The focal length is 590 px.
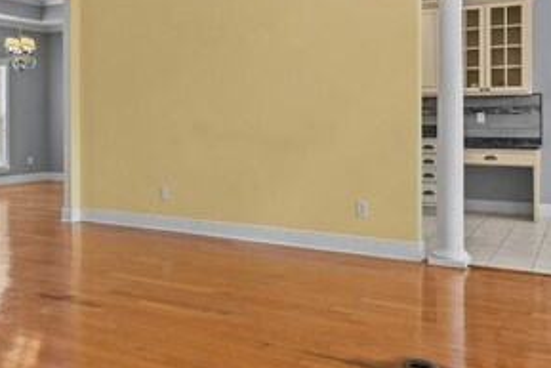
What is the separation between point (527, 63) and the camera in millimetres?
6600

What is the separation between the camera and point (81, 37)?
21.0 feet

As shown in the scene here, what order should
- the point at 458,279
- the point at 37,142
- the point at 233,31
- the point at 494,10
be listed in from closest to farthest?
the point at 458,279
the point at 233,31
the point at 494,10
the point at 37,142

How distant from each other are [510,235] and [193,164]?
124 inches

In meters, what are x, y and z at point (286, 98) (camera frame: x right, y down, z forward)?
(0.10, -0.79, 5.32)

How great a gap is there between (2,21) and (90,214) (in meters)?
4.66

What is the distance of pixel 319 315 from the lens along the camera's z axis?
3.67 m

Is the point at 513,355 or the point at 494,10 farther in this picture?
the point at 494,10

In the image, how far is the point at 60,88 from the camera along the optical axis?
414 inches

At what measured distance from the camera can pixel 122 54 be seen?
6169 millimetres

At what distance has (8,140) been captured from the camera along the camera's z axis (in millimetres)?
9759

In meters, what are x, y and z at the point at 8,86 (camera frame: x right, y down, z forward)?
(-4.51, -1.65, 9.70)

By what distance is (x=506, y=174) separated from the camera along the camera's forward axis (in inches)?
278

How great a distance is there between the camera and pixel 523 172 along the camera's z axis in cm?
702

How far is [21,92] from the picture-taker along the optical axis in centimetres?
995

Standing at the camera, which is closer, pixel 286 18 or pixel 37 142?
pixel 286 18

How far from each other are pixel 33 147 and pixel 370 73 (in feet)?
24.1

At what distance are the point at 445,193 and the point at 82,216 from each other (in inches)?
155

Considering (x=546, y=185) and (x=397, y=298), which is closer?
(x=397, y=298)

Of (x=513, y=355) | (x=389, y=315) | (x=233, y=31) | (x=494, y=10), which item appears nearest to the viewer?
(x=513, y=355)

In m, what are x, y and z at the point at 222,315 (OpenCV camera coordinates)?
(-0.33, 0.77, 3.67)

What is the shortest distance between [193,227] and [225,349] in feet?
9.39

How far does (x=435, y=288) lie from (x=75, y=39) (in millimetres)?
4594
